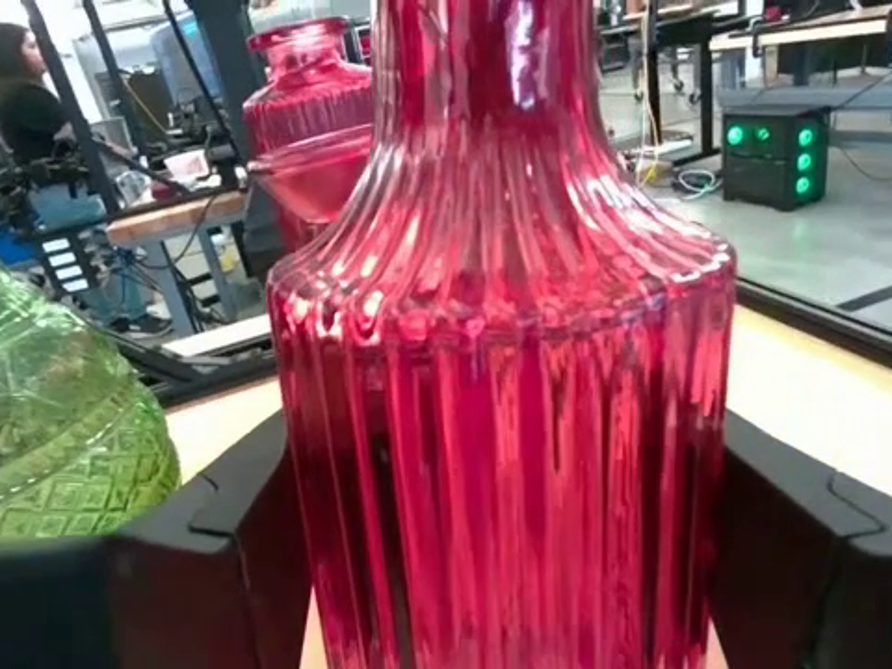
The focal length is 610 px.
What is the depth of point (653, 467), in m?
0.072
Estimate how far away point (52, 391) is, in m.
0.126
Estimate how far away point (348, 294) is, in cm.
7.1
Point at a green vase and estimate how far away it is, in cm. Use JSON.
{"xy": [2, 437], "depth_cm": 11.9}
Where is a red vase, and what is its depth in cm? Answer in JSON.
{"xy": [500, 307], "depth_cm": 6.4}
